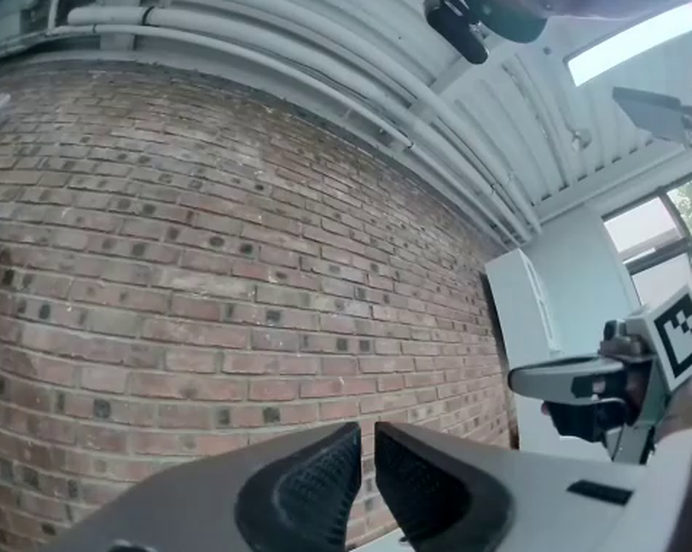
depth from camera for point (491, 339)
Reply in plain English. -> About 112.8 centimeters.
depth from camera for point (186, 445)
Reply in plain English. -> About 30.5 centimeters.
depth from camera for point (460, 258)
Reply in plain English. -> About 130.1 centimeters.
